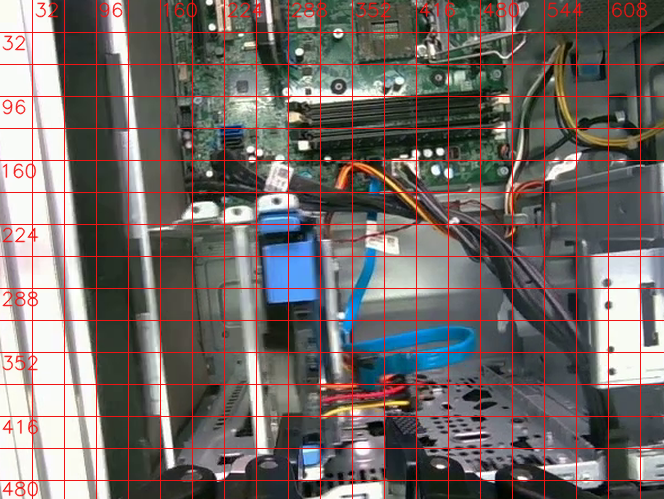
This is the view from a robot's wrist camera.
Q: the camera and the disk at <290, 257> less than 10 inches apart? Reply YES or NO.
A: YES
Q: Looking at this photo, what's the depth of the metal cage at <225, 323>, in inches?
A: Roughly 13.8 inches
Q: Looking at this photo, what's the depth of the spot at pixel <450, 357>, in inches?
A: Roughly 7.8 inches
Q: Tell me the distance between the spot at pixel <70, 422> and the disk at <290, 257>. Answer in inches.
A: Roughly 4.5 inches
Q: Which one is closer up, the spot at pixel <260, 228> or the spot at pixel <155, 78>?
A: The spot at pixel <260, 228>
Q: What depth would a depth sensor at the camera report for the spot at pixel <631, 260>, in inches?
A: Roughly 7.8 inches
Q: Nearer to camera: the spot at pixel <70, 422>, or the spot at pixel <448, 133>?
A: The spot at pixel <70, 422>
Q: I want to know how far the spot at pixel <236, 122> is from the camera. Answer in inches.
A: Roughly 13.1 inches
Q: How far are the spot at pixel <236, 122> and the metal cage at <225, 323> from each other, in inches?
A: Roughly 6.1 inches
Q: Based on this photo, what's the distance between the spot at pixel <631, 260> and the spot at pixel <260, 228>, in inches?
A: Roughly 6.5 inches
